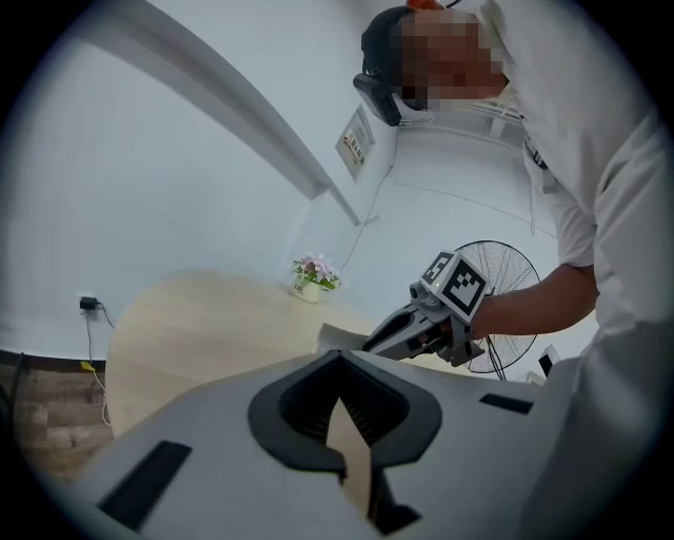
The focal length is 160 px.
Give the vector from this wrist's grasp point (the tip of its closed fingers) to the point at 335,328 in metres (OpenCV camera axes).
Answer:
(-0.010, 0.055, 0.178)

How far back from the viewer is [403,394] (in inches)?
2.43

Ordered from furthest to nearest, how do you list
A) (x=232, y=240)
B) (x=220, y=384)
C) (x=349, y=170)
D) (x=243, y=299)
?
(x=349, y=170) > (x=232, y=240) > (x=243, y=299) > (x=220, y=384)

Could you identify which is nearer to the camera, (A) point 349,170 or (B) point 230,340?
(B) point 230,340

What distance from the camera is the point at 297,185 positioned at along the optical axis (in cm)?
101.6

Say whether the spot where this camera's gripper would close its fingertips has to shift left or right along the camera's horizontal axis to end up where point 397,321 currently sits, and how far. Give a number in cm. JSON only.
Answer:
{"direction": "right", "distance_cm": 9.1}

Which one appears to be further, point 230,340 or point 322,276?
point 322,276

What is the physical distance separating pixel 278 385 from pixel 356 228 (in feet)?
5.829

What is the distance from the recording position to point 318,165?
914 millimetres

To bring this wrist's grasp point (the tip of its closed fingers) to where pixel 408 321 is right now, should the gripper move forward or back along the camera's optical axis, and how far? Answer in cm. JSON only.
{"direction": "forward", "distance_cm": 12.7}

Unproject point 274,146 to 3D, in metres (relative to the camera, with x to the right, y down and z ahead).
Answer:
(-0.366, -0.736, 0.755)

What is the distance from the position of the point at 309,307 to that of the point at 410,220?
151.7 cm

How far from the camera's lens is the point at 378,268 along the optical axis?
1637 mm

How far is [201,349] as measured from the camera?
5.92 inches

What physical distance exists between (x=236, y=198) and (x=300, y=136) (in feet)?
1.583

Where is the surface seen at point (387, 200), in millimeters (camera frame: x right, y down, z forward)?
(583, -814, 1705)

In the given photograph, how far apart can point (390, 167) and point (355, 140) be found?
2.653 feet

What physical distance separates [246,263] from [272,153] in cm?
68.2

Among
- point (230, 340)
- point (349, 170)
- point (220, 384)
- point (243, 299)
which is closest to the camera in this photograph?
point (220, 384)

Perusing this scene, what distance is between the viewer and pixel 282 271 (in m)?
1.183

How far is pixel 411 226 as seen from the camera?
5.116 feet

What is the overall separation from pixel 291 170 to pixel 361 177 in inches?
28.83

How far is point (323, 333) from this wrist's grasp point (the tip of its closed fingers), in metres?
0.188

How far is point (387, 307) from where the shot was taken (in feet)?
5.064

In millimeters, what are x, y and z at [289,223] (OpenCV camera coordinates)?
(-342, -346, 1089)

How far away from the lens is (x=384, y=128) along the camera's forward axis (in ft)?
4.516

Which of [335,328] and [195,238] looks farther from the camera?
[195,238]
